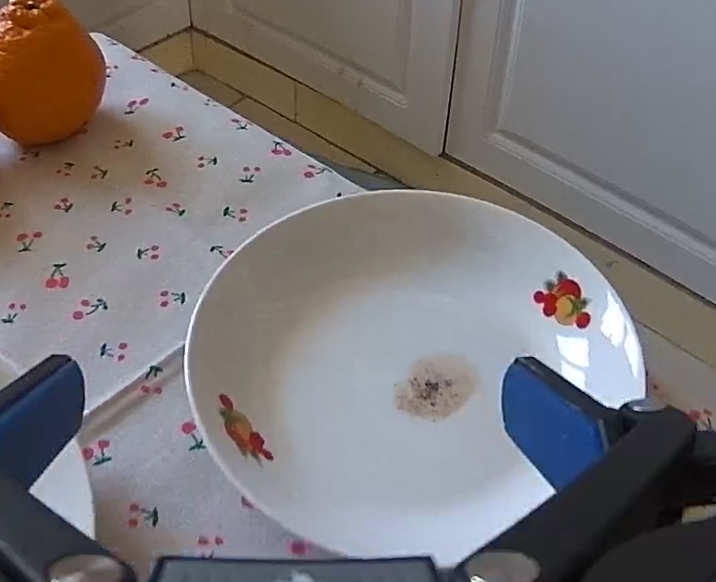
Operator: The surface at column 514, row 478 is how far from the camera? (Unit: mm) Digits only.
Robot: 261
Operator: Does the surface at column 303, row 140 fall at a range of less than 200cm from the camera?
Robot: yes
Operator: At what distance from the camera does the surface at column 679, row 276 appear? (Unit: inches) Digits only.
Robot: 36.6
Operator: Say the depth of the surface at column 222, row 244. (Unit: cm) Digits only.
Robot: 35.1
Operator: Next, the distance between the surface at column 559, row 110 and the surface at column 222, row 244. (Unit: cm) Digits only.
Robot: 69.2
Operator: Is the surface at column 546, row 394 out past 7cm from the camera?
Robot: yes
